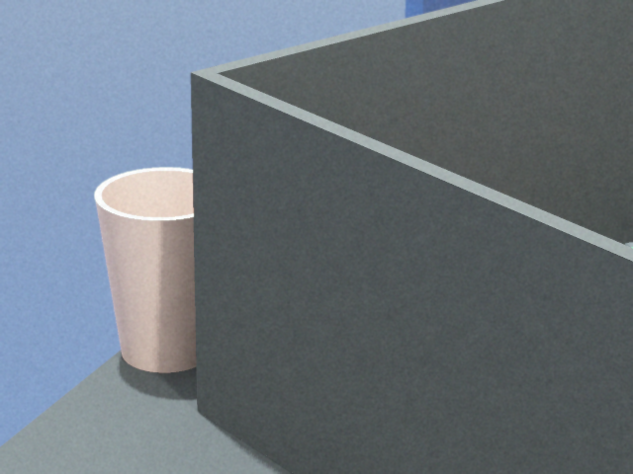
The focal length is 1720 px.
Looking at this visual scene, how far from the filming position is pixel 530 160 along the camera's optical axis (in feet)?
2.984

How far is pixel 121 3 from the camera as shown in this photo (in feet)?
14.716

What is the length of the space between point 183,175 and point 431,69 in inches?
5.36

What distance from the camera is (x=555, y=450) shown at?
0.632 meters

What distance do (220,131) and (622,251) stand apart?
22.2 centimetres

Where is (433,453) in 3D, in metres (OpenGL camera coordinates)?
(0.047, -0.087, -0.688)

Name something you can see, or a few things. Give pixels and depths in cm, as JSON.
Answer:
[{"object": "cup", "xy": [151, 266], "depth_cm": 82.3}]

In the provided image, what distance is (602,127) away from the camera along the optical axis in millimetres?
941

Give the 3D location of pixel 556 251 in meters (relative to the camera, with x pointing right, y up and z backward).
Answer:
(0.084, -0.005, -0.604)

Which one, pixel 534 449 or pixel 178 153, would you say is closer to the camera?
pixel 534 449

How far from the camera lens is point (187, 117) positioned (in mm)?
3719

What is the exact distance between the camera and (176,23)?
4334mm

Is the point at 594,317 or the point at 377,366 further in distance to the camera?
the point at 377,366

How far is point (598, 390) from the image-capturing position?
606 mm

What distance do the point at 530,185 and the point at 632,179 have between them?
0.088 m

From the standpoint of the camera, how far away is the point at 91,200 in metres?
3.294

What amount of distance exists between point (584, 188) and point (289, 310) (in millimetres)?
269

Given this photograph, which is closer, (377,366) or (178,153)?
(377,366)
